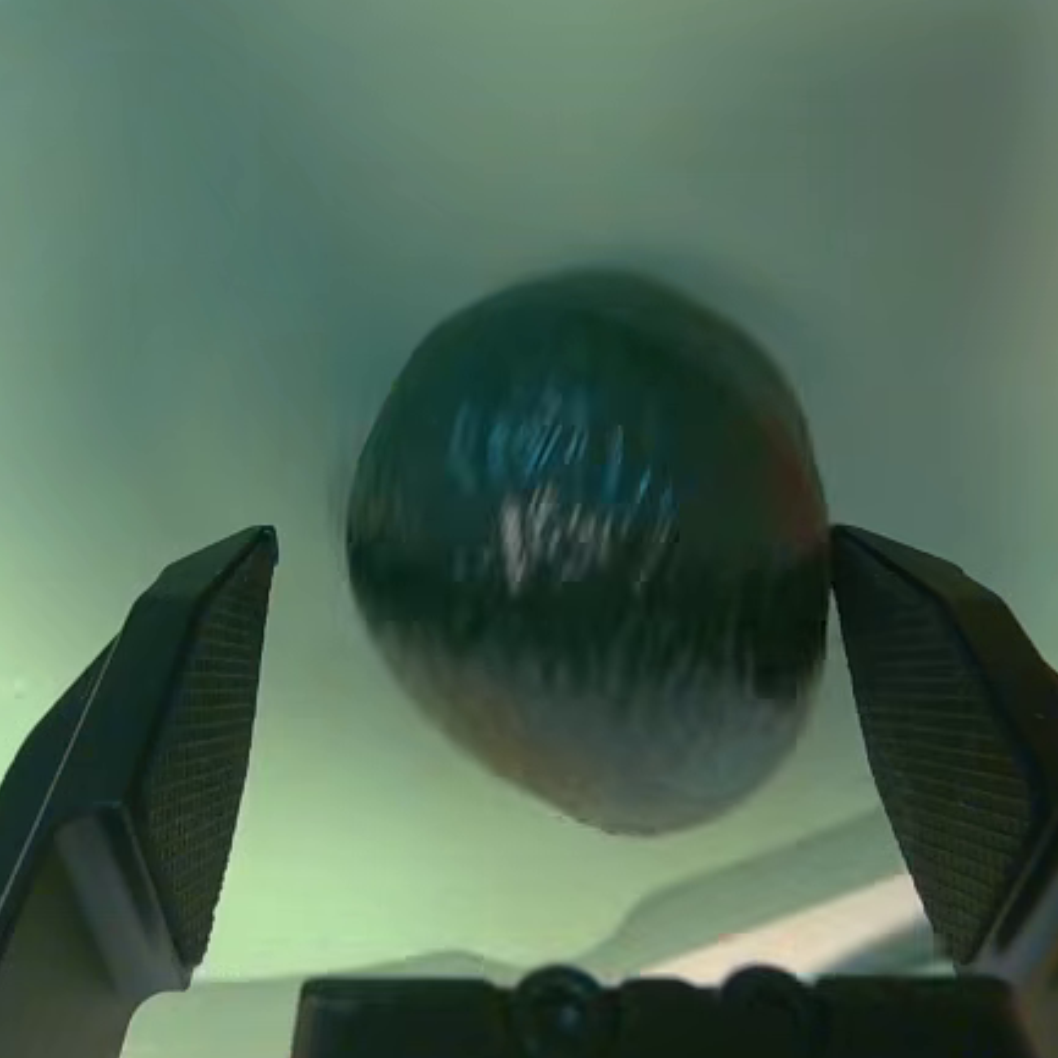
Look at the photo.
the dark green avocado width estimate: 6.3 centimeters
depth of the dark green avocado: 10.5 centimeters
